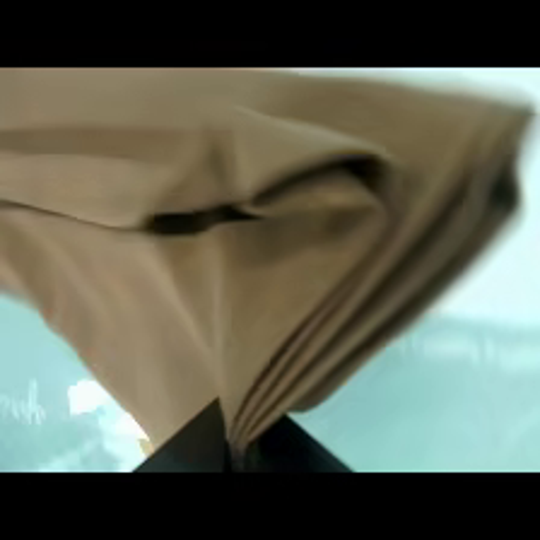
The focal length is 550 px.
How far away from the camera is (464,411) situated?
28.7cm

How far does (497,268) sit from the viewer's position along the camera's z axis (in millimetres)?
262

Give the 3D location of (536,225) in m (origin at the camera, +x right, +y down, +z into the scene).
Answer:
(0.134, -0.033, 0.247)

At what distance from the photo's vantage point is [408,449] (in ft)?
1.015

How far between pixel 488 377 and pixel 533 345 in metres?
0.028

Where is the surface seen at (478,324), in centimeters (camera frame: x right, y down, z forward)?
(12.0, 1.2, 27.2)

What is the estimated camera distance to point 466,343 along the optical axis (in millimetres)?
278

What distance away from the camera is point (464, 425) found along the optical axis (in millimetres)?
289

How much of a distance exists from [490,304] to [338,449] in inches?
4.98

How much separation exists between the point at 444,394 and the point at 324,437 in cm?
8.1

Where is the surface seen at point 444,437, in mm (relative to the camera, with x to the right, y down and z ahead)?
(113, 74, 296)

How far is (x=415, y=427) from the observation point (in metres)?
0.304

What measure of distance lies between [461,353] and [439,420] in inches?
1.60

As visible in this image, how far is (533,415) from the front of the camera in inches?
10.54

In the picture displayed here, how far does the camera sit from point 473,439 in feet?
0.945

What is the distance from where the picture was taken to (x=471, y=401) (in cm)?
28.3

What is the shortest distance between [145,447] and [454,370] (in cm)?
25.8
